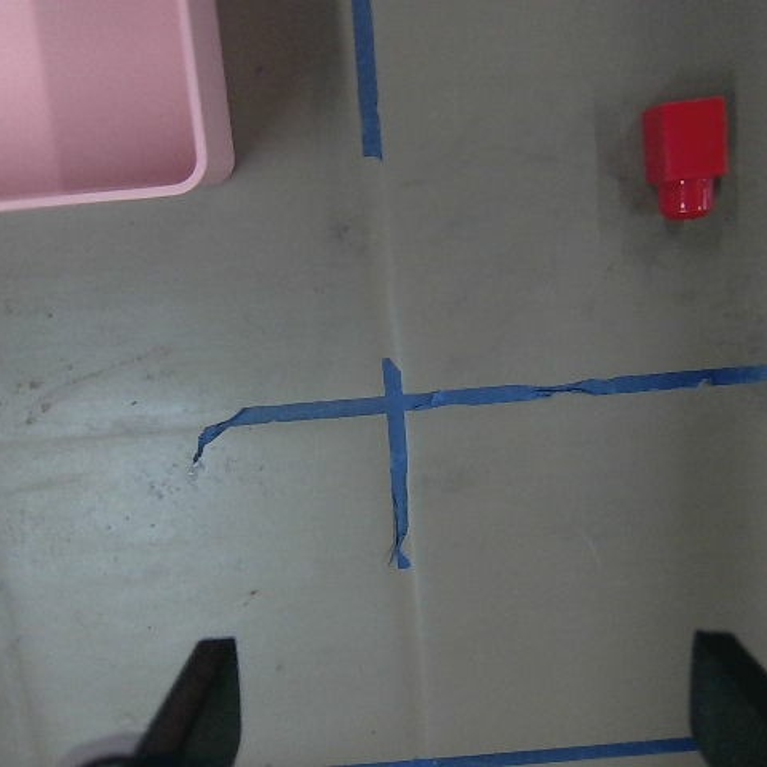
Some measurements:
Only counting the approach direction, the red block is forward of the fingertip plane by 22 cm.
The lateral and vertical move bringing the gripper in line with the red block is 12 cm right and 16 cm up.
